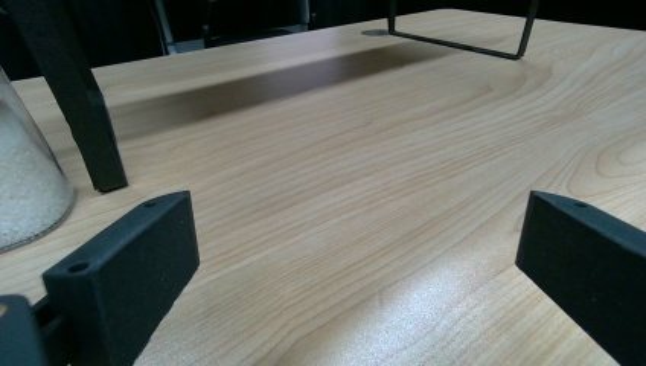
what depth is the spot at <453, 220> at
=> The depth is 22.3 cm.
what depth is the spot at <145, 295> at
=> The depth is 7.0 cm.
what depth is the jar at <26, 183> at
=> The depth is 21.8 cm.
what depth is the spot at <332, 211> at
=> The depth is 23.8 cm.
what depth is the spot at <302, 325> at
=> The depth is 16.8 cm.
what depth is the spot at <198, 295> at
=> The depth is 18.7 cm.
